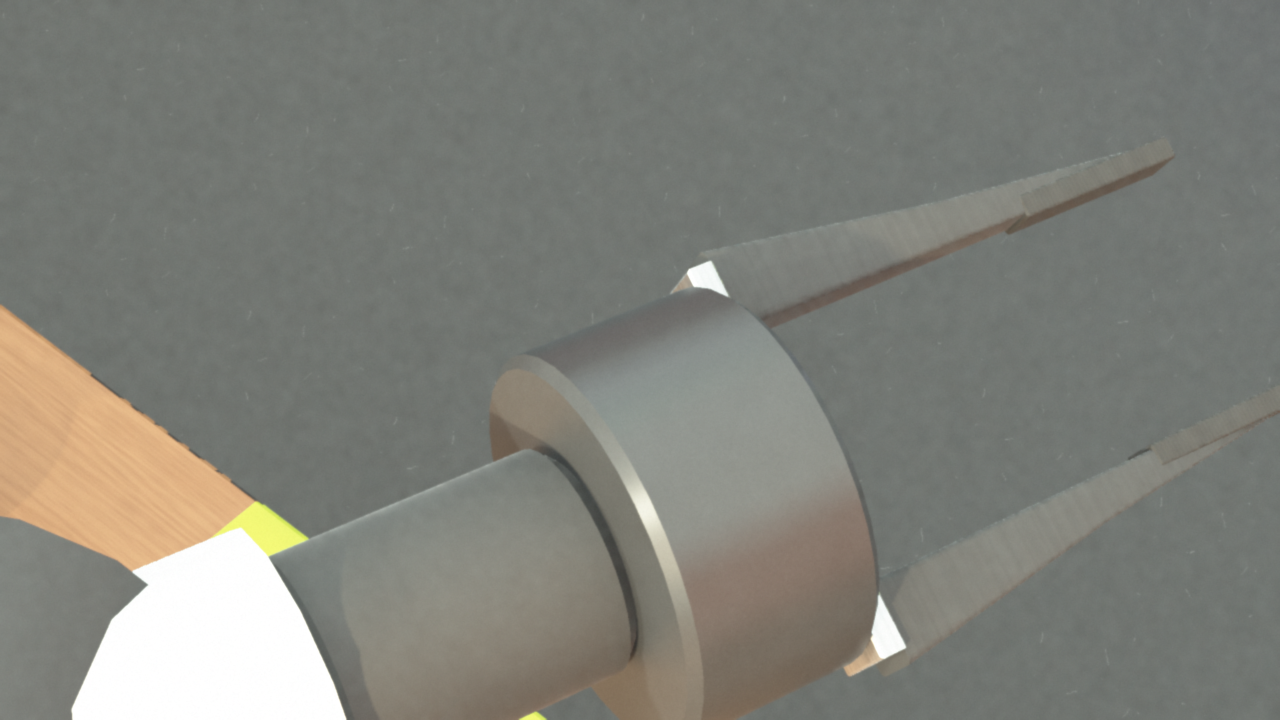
### Please report the distance between the lens and point (790, 171).
185.2 cm

### Say the depth of point (997, 192).
48.4 cm

### Does the gap between the lens and point (826, 635) exceed 50 cm?
no

### what is distance of point (697, 275) to the camera
45.5 cm

### Looking at this photo, what's the depth of point (115, 68)?
190.9 cm

